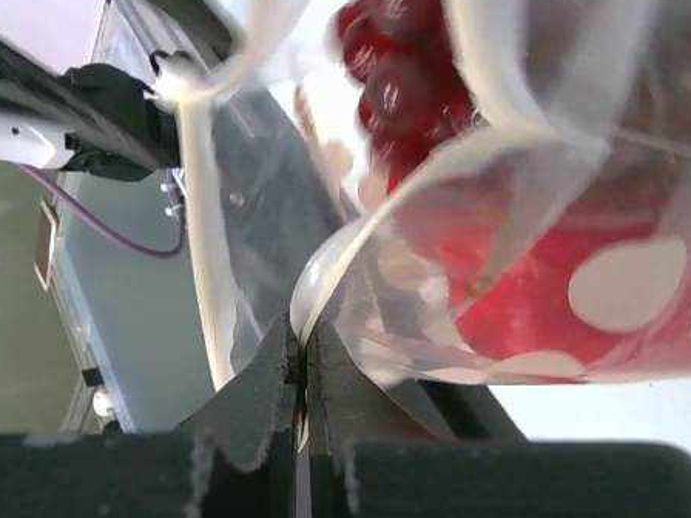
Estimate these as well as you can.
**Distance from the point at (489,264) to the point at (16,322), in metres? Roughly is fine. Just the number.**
1.79

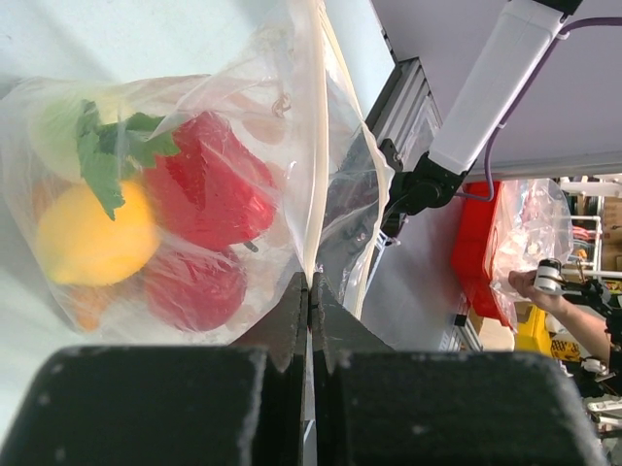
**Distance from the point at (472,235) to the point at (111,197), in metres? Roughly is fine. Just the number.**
0.81

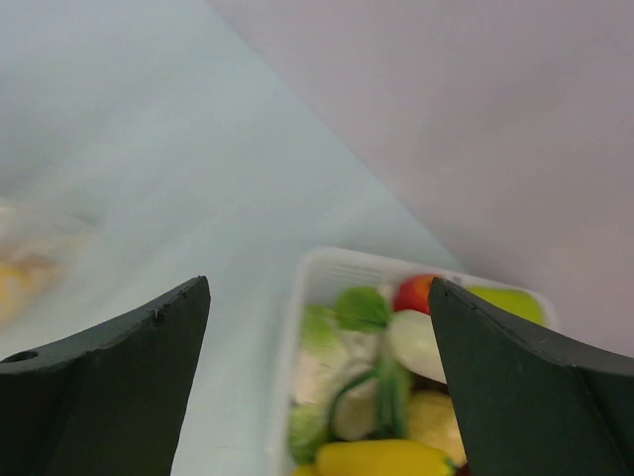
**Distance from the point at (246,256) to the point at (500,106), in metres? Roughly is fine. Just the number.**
0.34

